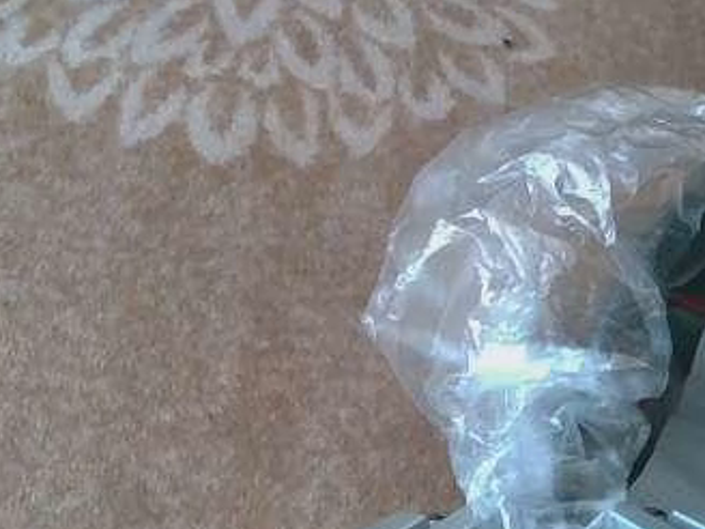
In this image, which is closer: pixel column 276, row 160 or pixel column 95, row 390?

pixel column 95, row 390

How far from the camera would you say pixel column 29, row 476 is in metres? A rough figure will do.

0.43 m

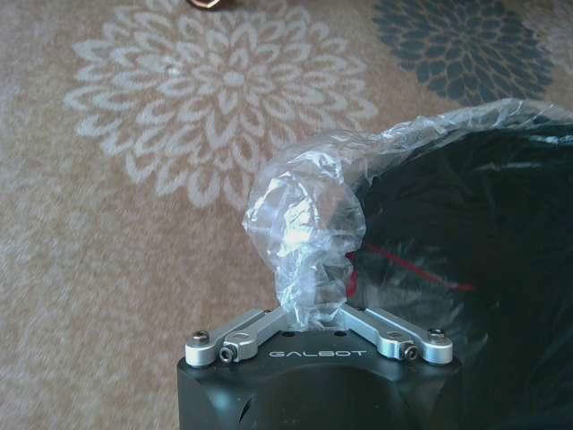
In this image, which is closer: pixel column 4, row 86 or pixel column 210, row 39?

pixel column 4, row 86

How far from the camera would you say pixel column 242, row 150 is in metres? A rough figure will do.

0.48 m

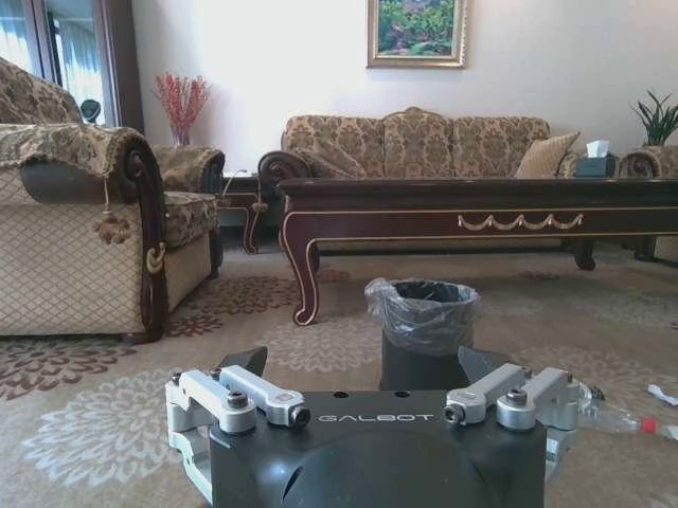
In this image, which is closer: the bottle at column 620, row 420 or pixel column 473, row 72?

the bottle at column 620, row 420

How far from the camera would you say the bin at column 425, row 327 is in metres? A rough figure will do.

0.89 m

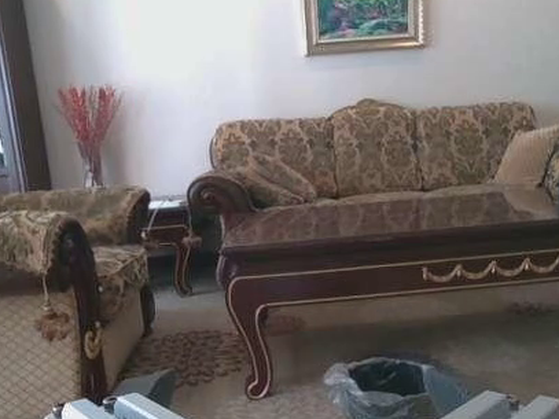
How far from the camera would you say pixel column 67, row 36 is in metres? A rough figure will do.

3.57 m

